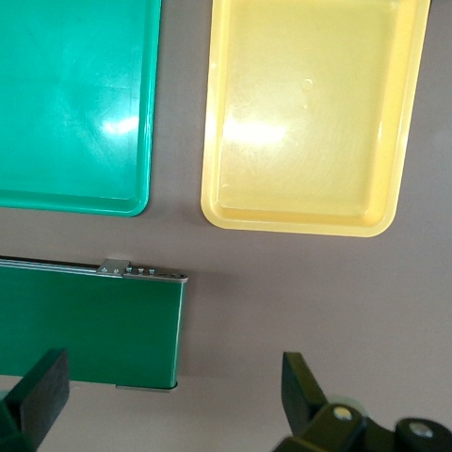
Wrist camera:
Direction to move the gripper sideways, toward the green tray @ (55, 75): left.
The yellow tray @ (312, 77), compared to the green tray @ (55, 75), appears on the right side in the image.
